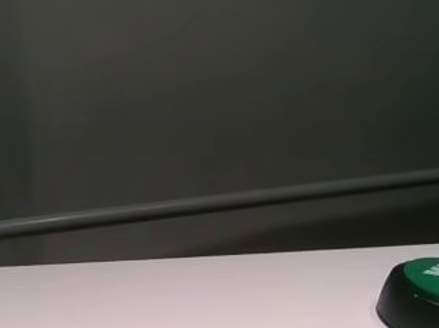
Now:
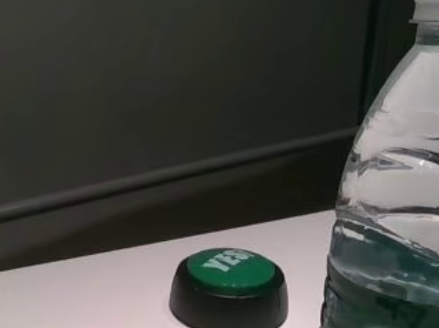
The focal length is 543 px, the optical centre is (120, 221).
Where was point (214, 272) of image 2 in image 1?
[438, 280]
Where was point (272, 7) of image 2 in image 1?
out of view
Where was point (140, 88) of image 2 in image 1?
[331, 92]
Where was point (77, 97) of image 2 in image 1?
[265, 97]
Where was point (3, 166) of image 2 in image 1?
[183, 161]
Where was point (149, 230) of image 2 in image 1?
[324, 242]
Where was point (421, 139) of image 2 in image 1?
out of view
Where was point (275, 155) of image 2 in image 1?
out of view
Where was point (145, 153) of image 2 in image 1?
[329, 161]
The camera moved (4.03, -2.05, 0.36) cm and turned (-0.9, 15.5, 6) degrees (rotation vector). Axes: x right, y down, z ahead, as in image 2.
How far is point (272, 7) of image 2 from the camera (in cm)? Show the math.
In image 1: out of view, so can't triangulate
Estimated depth ~ 102.3 cm
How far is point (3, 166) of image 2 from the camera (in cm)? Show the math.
In image 1: (183, 161)
Lens distortion: small
Without the rotation = (183, 161) rotated by (0.9, -15.5, -6) degrees = (28, 153)
Shift in x = 28 - 3 = 25 px
Pixels from centre = 28 - 120 = -92 px
Depth = (focal length * move right - pixels from centre * move ahead) / shift = (543 * 4.03 - (-92) * 0.36) / 25 = (2188.29 - (-33.12)) / 25 = 2221.41 / 25 = 88.9 cm
